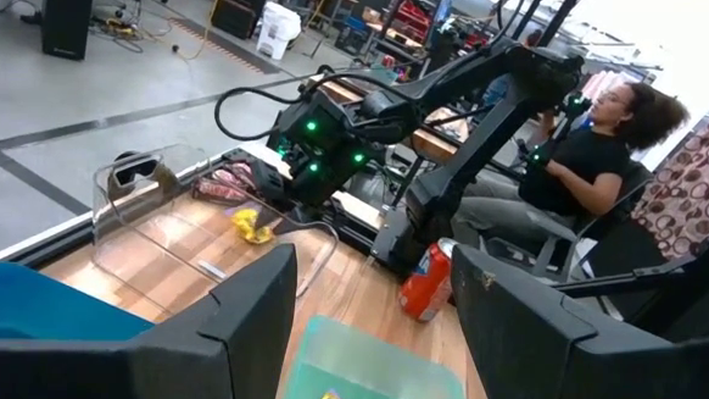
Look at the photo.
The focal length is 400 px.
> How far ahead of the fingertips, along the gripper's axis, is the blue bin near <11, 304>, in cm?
About 19 cm.
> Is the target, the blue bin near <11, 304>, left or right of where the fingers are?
Confirmed: left.
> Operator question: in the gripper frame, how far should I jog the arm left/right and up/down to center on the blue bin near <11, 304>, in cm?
You'd move 30 cm left and 15 cm down.
